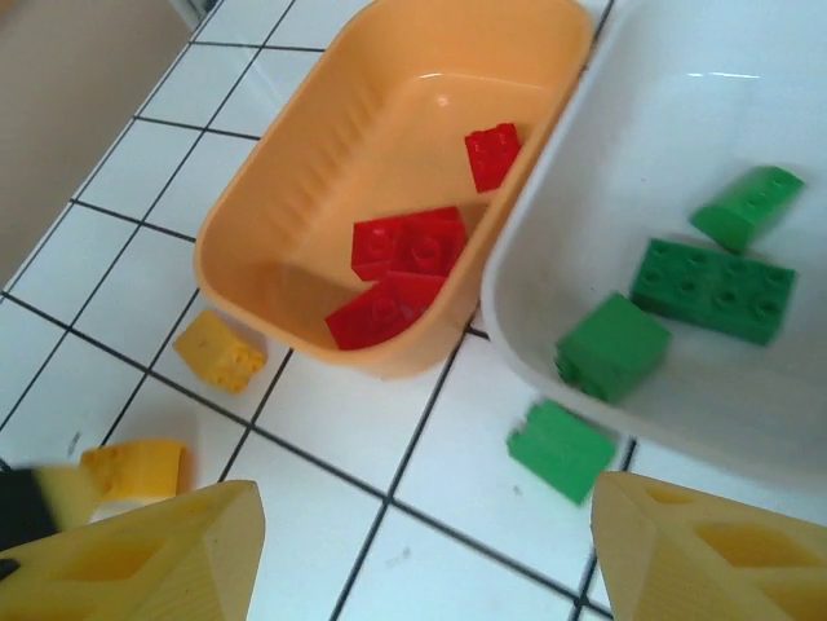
Question: Judging by the image, which way, down or up, should the green lego @ column 756, row 199 go to reach the white container @ column 699, row 91?
Answer: up

Question: Is the red lego @ column 492, row 148 to the left or right of the white container @ column 699, row 91 in the image?
Answer: left

Question: From the wrist camera's view, toward which side should the green lego @ column 756, row 199 be moved to get in line with the gripper?
Answer: left

